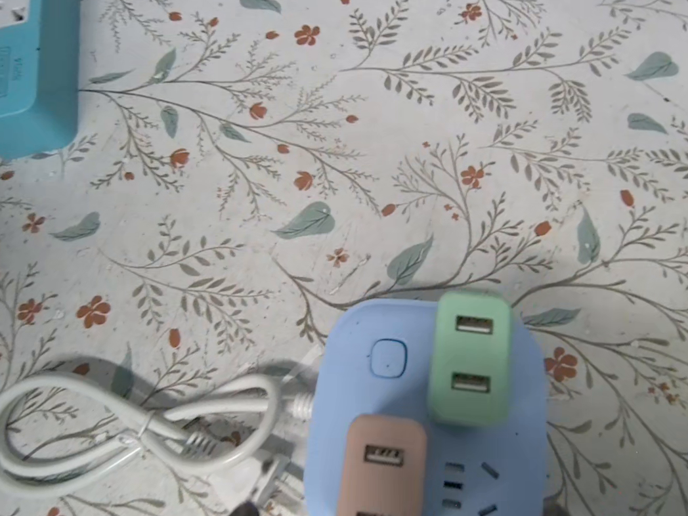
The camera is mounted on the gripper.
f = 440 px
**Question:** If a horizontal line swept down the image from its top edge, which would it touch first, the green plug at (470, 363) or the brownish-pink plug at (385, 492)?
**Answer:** the green plug

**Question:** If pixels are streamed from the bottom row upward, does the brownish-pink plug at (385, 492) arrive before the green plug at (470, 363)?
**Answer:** yes

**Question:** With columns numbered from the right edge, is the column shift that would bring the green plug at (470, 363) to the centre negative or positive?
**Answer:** positive

